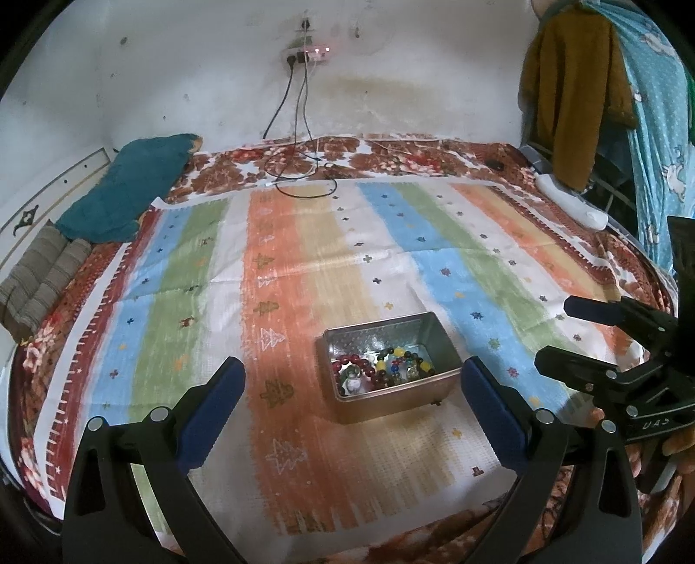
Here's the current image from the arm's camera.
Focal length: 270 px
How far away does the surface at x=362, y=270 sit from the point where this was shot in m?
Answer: 0.493 m
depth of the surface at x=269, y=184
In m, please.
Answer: 0.778 m
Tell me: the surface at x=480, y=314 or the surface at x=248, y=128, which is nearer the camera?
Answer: the surface at x=480, y=314
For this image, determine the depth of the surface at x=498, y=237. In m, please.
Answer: 0.626 m
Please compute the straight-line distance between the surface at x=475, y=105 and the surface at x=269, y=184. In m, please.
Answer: 1.078 m
